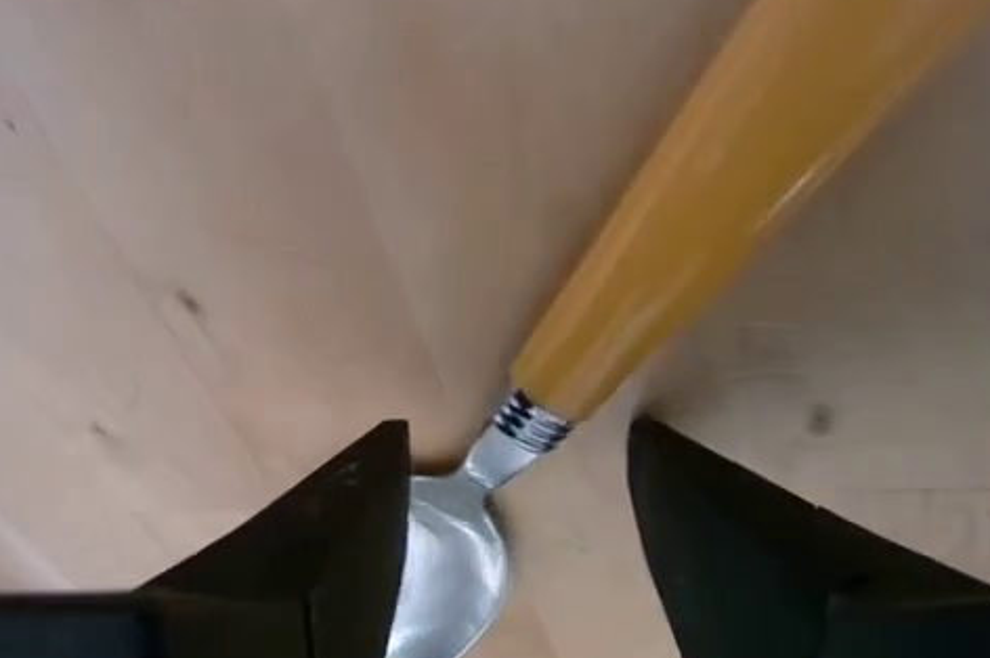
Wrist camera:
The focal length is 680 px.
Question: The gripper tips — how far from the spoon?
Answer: About 7.3 cm

